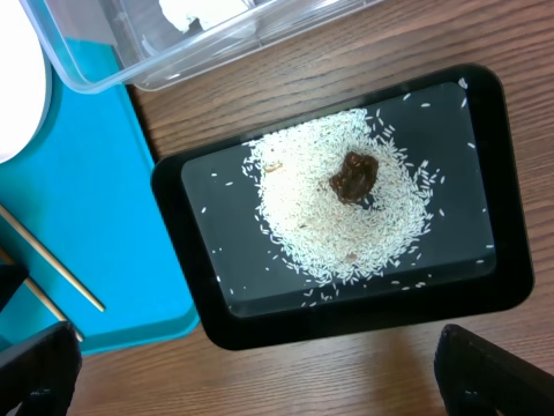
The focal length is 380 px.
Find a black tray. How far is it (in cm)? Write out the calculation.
Location: (474, 276)
Edges: (187, 279), (514, 177)
Size in the image = sqrt((514 - 187)^2 + (279 - 177)^2) = 343 px
True size: about 27.7 cm
Depth = focal length * true size / size in the image = 380 * 27.7 / 343 = 30.7 cm
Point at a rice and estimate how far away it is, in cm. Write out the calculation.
Location: (326, 230)
Edges: (316, 119), (365, 277)
Size in the image = sqrt((365 - 316)^2 + (277 - 119)^2) = 165 px
True size: about 14.7 cm
Depth = focal length * true size / size in the image = 380 * 14.7 / 165 = 33.9 cm
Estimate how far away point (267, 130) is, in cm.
32.0
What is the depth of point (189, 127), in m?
0.338
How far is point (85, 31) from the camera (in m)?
0.268
